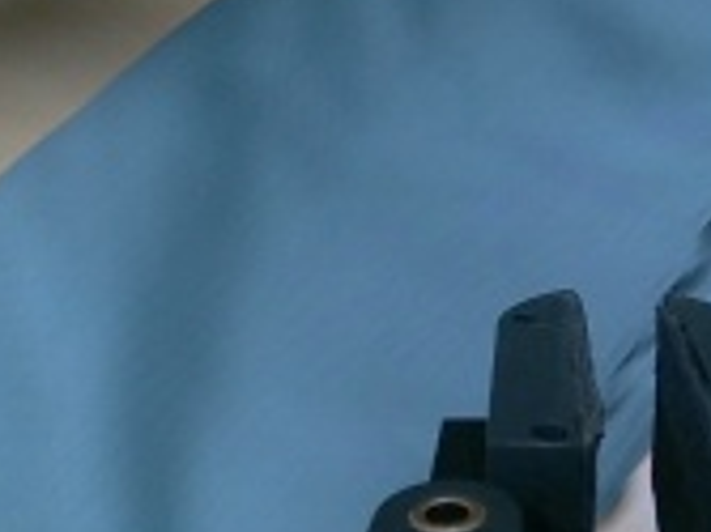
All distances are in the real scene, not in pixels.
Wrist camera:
The spot at (185, 78) from the spot at (325, 44), distance?

Best guess: 2.9 centimetres.

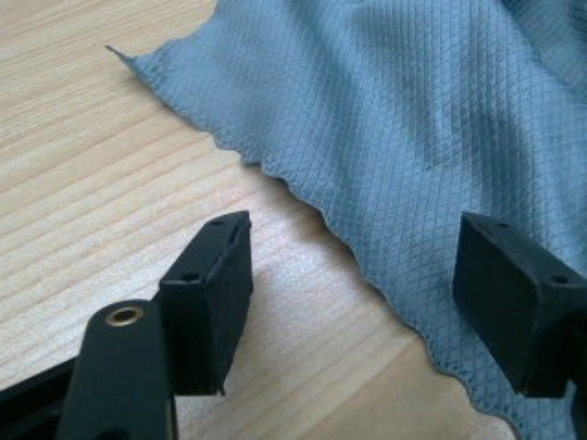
The spot at (96, 131) from the spot at (48, 398), distance?

Best guess: 10.3 centimetres.

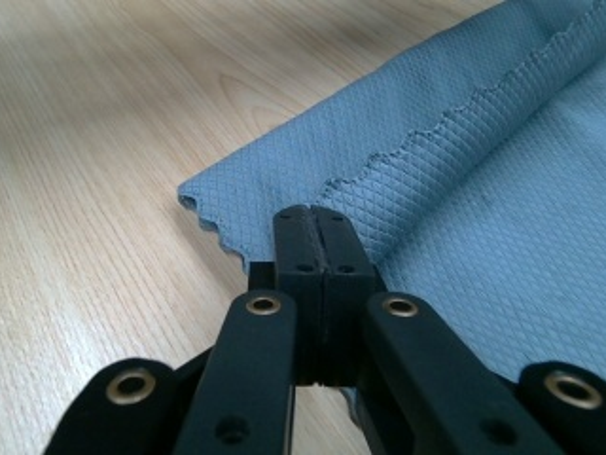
The spot at (360, 435) from the spot at (504, 253), distance?

Best guess: 7.3 centimetres.

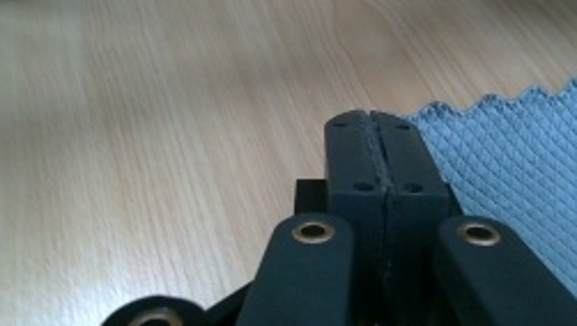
The spot at (258, 219) from the spot at (157, 1), distance?

Best guess: 10.7 centimetres.

